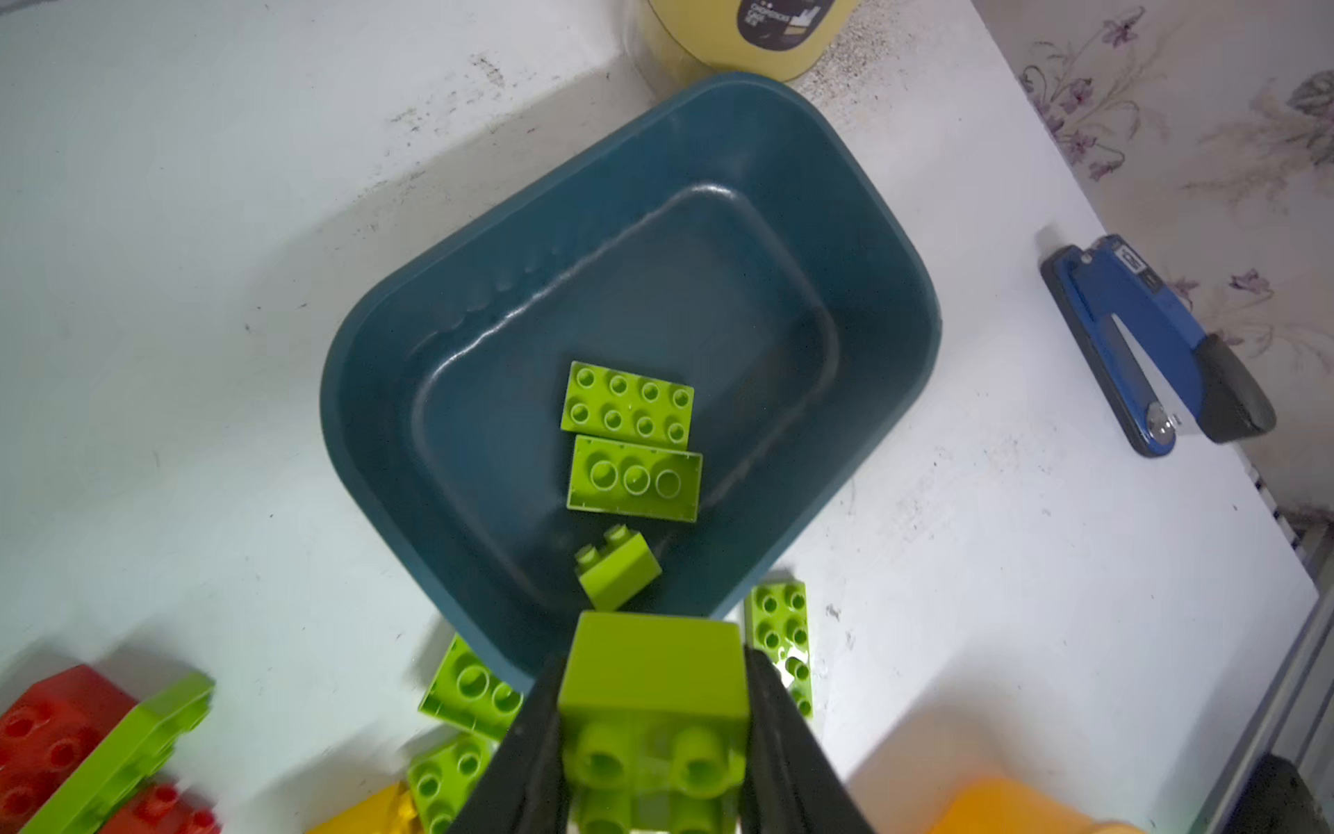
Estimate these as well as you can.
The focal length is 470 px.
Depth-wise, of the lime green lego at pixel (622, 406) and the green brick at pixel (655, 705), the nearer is the green brick.
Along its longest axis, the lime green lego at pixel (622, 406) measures 6 centimetres.
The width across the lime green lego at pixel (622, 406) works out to 3 centimetres.
